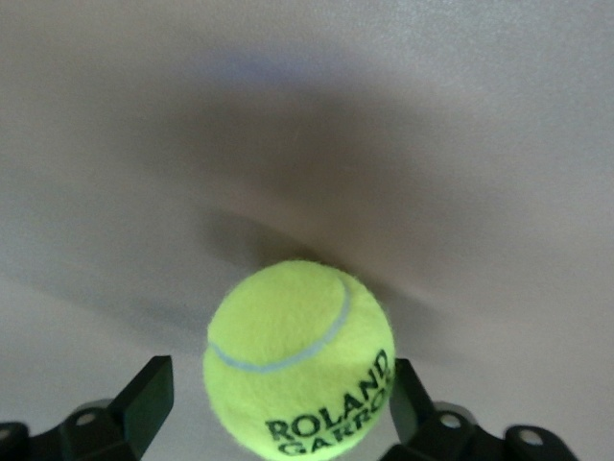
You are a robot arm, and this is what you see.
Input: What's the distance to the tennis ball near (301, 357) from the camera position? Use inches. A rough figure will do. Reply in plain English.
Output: 4 inches, roughly.
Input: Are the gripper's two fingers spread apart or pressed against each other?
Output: The two fingers are spread apart.
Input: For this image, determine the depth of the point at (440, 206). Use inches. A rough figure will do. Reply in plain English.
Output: Close to 5 inches.
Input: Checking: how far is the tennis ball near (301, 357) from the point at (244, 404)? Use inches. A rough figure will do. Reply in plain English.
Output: ~1 inch
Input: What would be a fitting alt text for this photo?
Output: A yellow-green tennis ball with black lettering sits between two black gripper fingers above a plain grey surface.
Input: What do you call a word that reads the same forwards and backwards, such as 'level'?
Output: A word like that is called a palindrome.
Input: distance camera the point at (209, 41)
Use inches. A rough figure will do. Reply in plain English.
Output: Estimated at 5 inches.
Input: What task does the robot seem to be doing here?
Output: Grasping or releasing a ball
